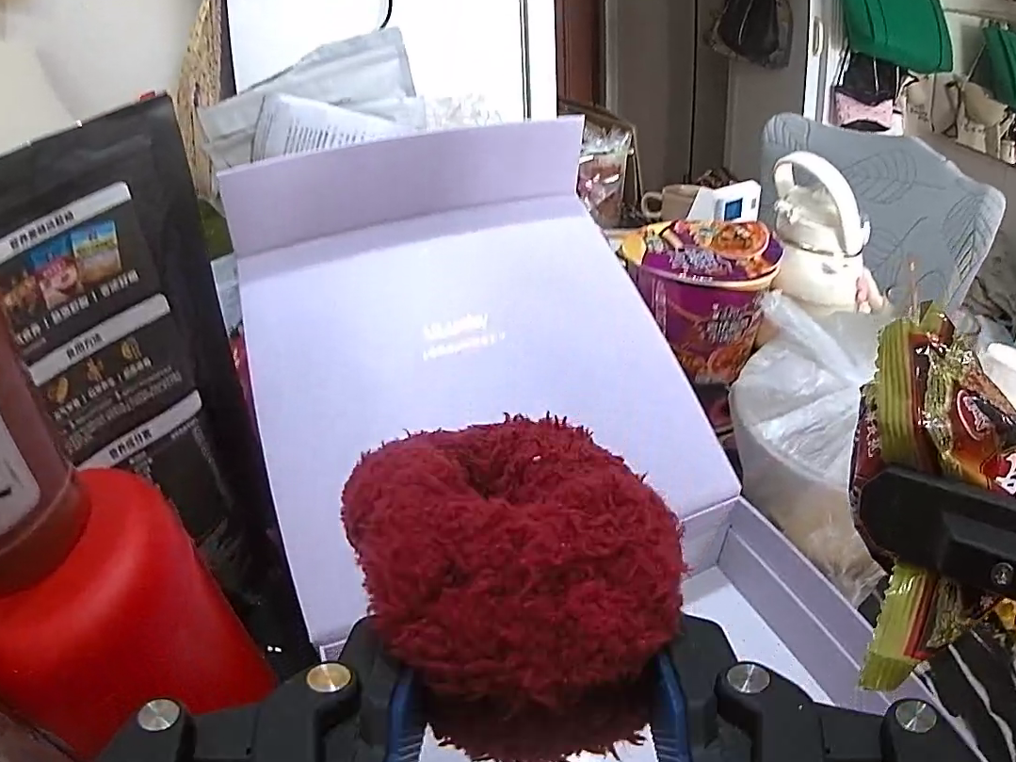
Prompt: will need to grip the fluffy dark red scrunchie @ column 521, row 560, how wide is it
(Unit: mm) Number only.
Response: 51

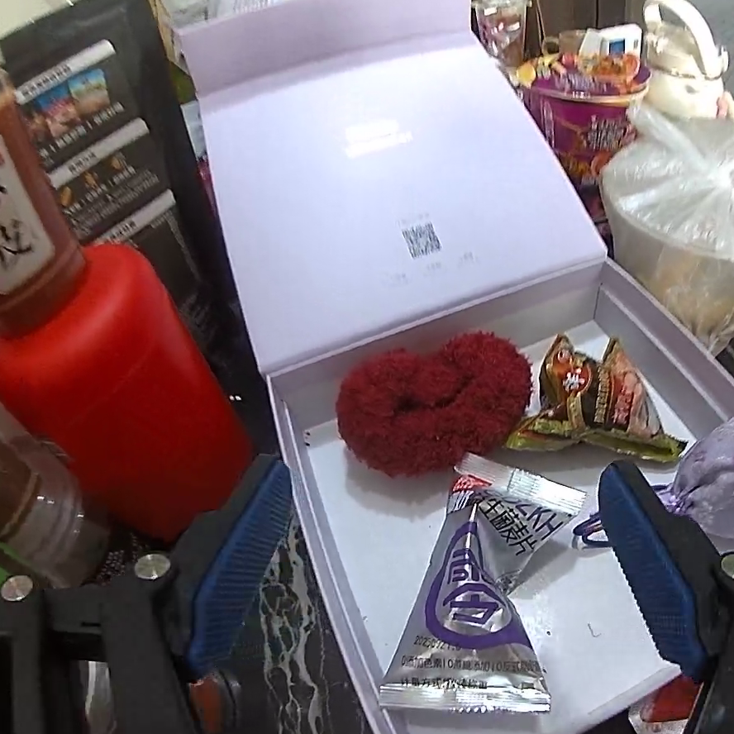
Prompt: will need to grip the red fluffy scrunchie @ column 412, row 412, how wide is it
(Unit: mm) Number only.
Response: 59

